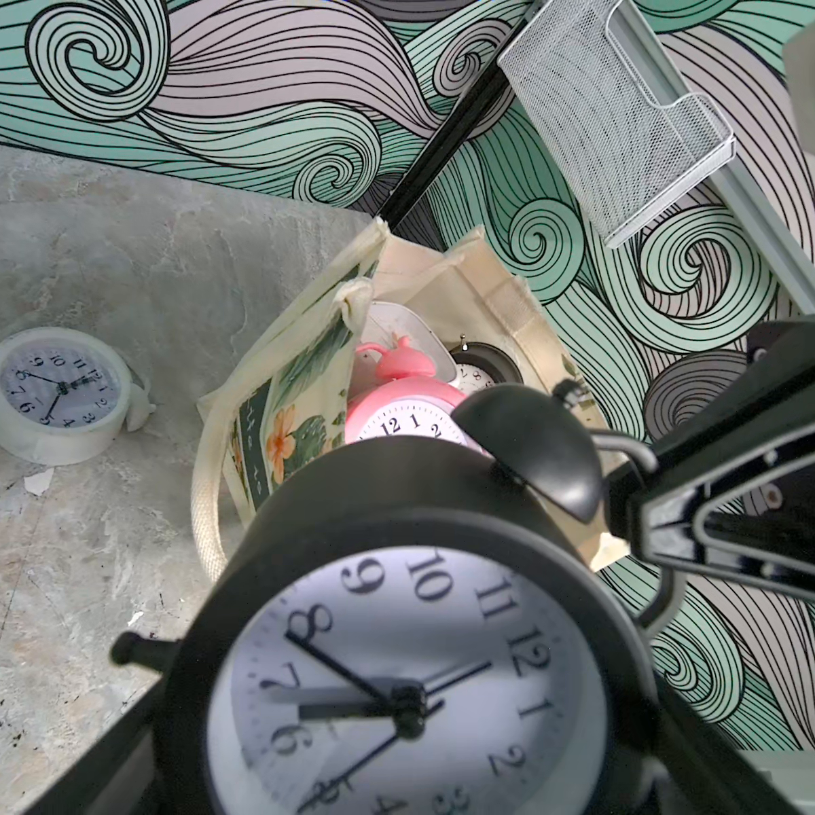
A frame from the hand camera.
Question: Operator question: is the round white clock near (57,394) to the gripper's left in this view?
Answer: Yes.

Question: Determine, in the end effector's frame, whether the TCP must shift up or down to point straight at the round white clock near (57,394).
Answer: Down.

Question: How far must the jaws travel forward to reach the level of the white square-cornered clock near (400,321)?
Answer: 282 mm.

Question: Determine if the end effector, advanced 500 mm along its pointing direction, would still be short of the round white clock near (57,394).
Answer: No.

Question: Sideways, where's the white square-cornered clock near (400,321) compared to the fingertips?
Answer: 3 mm to the left.

